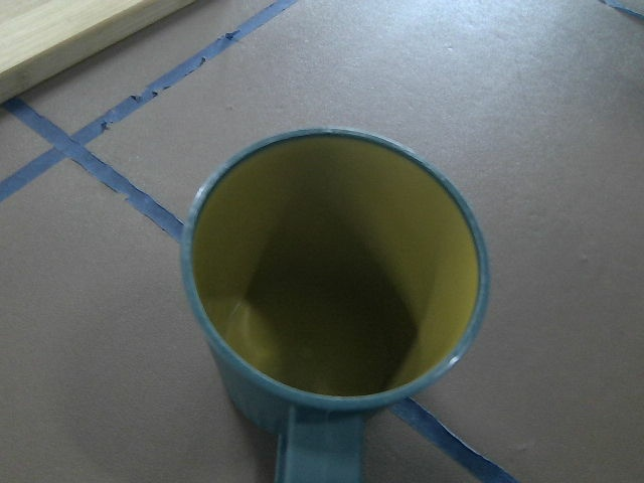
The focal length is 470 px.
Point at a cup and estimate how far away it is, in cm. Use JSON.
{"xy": [374, 327], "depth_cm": 20.8}
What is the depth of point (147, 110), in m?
0.264
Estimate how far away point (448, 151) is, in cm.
28.0
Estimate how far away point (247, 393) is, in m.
0.134
